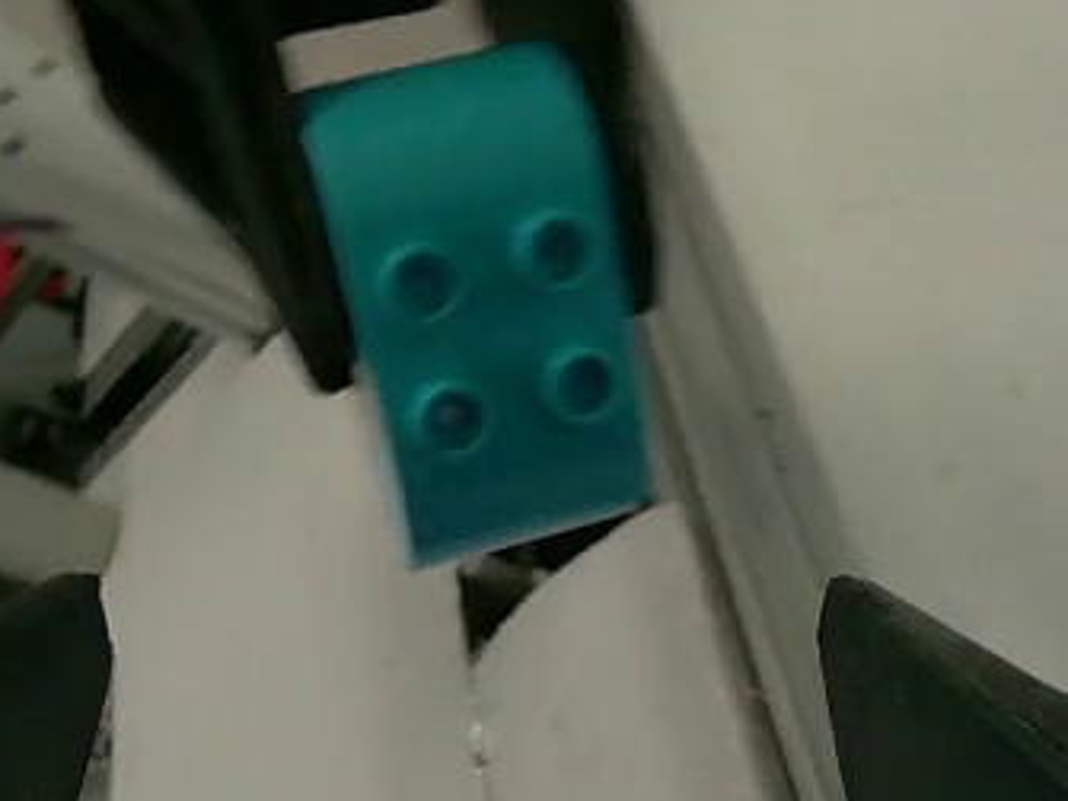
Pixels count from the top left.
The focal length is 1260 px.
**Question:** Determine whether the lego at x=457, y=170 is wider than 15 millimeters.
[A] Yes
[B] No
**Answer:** A

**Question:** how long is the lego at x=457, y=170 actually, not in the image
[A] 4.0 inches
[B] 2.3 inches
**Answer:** B

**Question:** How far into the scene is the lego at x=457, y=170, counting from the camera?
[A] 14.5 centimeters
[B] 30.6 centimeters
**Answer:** A

